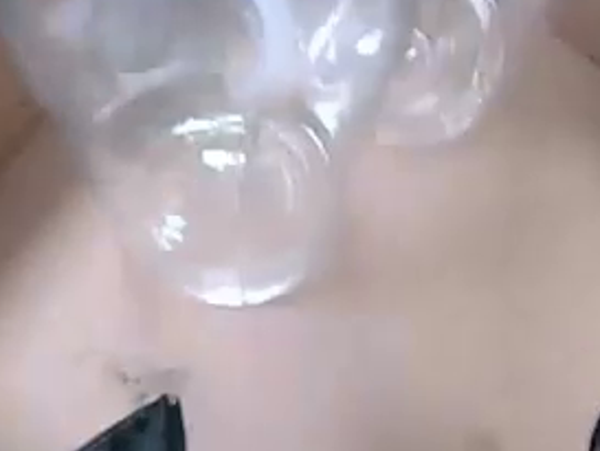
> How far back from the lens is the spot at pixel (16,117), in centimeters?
approx. 17.5 centimeters
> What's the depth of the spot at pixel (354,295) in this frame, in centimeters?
approx. 18.0 centimeters
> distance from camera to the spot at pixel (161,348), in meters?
approx. 0.176 meters
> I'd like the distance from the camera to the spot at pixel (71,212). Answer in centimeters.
approx. 18.1 centimeters
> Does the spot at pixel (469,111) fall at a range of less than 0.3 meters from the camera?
yep
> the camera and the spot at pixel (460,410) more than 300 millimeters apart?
nope
